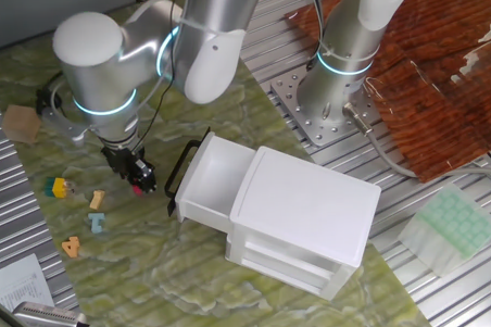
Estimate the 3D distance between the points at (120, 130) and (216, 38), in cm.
24.5
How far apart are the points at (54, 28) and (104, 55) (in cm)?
7.1
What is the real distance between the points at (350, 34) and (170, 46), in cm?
43.3
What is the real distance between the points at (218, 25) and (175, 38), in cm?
7.4
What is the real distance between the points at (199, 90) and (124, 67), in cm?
11.3
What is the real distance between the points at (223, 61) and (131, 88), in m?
0.165
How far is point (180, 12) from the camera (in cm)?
75.3
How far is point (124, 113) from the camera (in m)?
0.806
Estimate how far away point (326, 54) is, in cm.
106.9
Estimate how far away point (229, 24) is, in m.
0.680
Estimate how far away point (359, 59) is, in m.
1.043
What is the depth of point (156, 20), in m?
0.728
